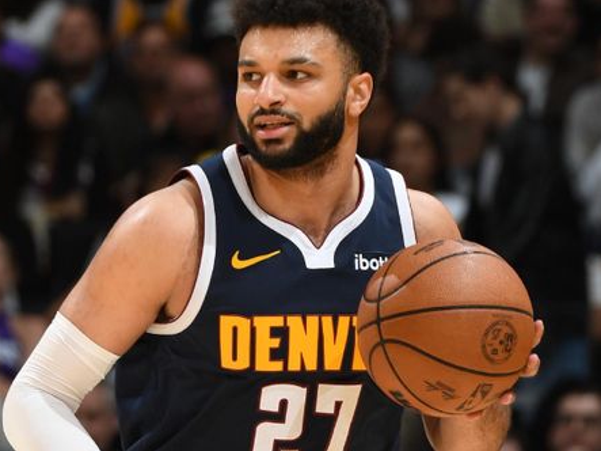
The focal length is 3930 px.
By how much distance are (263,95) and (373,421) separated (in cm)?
73

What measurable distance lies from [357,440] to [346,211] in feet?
1.72

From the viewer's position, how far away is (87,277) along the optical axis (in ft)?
25.9

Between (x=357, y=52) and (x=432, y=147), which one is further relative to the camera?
(x=432, y=147)

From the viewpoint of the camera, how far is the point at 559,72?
21.8 metres

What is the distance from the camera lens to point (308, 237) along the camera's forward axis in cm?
815

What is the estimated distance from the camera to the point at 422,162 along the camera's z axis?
18.4m

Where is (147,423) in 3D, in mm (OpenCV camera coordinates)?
(-319, 410, 8161)

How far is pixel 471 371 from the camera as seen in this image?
24.9 ft

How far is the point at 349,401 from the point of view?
315 inches

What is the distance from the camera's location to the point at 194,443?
26.3 feet

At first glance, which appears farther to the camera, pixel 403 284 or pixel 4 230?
pixel 4 230

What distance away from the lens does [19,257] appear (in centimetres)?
1939

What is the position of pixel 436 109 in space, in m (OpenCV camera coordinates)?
(0.70, -0.60, 20.19)

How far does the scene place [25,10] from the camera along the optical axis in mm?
24505

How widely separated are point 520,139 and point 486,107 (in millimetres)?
766

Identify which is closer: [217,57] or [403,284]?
[403,284]

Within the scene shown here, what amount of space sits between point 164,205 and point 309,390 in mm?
477

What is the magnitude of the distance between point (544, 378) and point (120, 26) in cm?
586

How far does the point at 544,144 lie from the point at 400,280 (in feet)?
37.3

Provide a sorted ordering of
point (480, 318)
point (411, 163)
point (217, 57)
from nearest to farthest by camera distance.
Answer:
point (480, 318)
point (411, 163)
point (217, 57)

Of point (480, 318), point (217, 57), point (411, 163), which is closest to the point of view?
point (480, 318)

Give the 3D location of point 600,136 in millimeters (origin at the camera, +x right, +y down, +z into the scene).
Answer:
(1617, -479, 21195)
